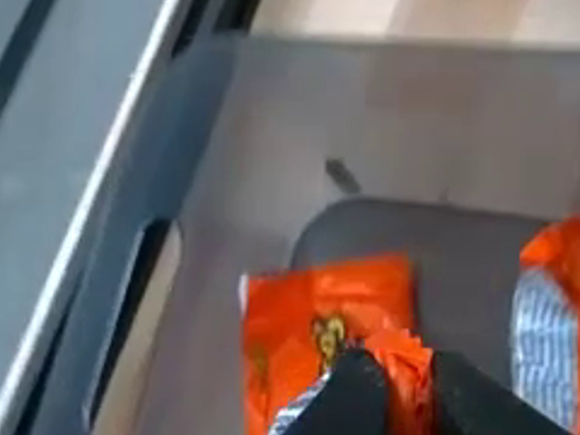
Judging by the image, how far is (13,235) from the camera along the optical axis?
1.471m

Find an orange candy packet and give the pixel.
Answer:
(325, 349)

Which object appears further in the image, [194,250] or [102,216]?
[194,250]

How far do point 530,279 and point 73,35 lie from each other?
59.38 inches

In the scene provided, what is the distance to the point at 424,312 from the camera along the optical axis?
0.223m

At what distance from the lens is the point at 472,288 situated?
0.723 feet

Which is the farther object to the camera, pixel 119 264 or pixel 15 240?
pixel 15 240

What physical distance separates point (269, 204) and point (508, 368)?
9.1cm

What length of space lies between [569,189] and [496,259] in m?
0.030

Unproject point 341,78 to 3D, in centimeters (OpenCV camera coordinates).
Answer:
(1.2, -3.2, 18.0)

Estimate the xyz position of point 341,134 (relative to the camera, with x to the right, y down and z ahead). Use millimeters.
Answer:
(15, -23, 219)

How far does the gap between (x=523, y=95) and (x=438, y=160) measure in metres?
0.072

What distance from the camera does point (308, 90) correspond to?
190mm

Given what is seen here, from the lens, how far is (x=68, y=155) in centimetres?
148.1

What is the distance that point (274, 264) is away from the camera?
243 mm

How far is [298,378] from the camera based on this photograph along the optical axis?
210mm

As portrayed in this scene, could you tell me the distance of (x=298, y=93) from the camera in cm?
19.3

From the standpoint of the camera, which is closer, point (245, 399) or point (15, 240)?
point (245, 399)
